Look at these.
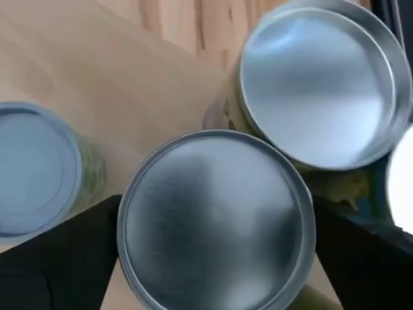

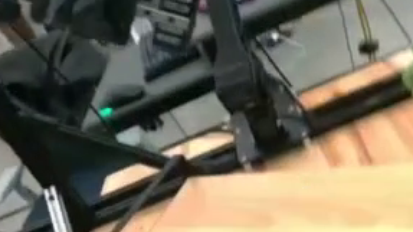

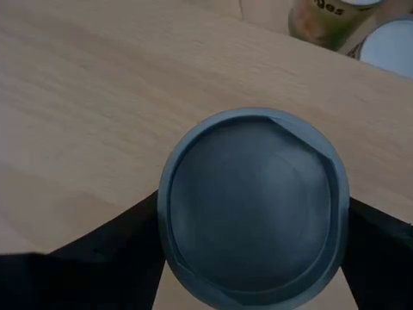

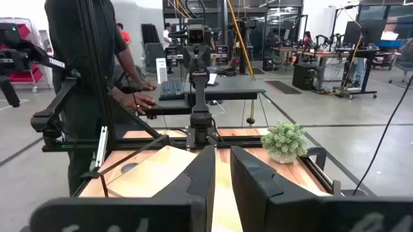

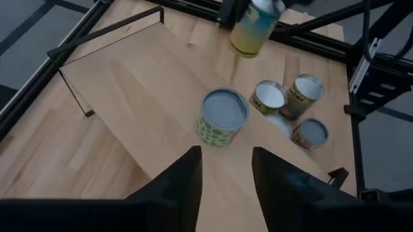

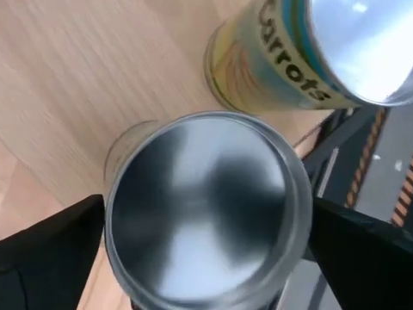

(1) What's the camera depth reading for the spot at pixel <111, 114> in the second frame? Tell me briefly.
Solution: Roughly 108.1 centimetres from the viewpoint.
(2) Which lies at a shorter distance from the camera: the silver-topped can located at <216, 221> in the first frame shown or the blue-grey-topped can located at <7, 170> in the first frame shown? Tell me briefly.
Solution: The silver-topped can is the nearer one.
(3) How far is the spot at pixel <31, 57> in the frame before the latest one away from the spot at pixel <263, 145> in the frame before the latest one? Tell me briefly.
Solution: Approximately 178.0 centimetres.
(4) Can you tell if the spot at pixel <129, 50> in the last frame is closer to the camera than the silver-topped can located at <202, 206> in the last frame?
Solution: no
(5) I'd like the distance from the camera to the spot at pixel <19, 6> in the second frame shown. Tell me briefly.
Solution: Roughly 40.5 centimetres from the viewpoint.
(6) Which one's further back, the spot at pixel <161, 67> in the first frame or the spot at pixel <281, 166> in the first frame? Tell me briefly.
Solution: It's the spot at pixel <161, 67> in the first frame.
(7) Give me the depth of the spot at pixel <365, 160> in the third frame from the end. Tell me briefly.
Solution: 217.8 centimetres from the camera.
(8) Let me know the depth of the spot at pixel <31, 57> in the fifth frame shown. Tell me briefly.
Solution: Looks like 152.2 centimetres.
